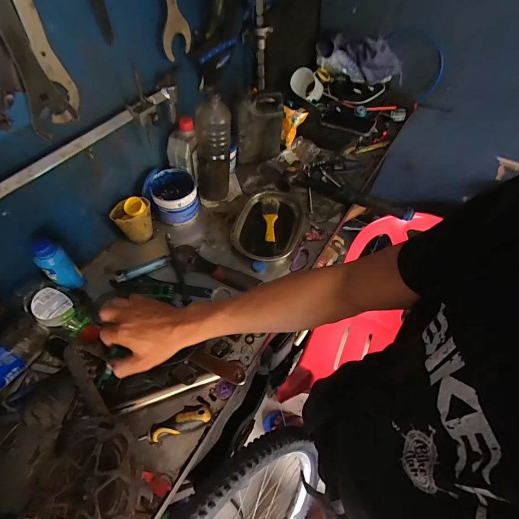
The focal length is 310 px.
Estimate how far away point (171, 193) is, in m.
0.703
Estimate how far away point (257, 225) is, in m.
0.751
